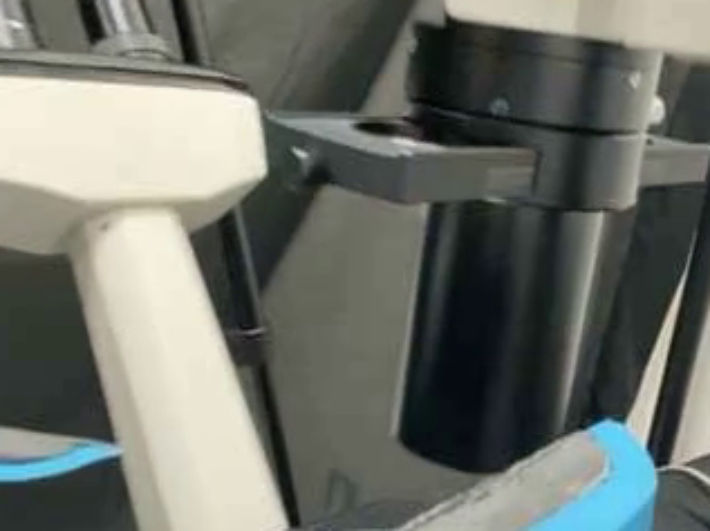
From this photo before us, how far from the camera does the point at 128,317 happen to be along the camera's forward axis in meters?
0.381

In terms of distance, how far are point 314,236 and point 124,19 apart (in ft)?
1.826

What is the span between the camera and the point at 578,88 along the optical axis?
0.207m

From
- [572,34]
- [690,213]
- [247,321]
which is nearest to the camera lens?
[572,34]

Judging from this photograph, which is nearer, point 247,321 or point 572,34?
point 572,34

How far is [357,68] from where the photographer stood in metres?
0.955

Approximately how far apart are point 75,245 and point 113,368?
0.054 meters

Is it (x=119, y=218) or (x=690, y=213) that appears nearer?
(x=119, y=218)

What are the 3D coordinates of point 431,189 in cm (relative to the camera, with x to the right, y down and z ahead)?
(1.5, -1.5, 19.0)

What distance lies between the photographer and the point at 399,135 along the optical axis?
219mm

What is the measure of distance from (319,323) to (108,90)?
65.2 centimetres

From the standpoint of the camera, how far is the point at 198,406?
369 mm

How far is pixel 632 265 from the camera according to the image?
1015 millimetres

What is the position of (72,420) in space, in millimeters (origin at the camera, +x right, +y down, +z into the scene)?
(-268, 150, 980)

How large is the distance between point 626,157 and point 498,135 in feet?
0.100

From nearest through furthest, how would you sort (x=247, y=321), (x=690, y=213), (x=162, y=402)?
1. (x=162, y=402)
2. (x=247, y=321)
3. (x=690, y=213)

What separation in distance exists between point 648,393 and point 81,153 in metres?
0.774

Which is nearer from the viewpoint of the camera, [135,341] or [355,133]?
[355,133]

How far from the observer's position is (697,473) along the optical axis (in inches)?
32.16

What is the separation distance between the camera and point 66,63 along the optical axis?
1.331ft

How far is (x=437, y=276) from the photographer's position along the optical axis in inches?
9.27

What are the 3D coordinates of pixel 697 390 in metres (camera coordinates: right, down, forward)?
(0.370, 0.136, 1.016)

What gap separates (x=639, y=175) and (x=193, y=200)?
0.740ft
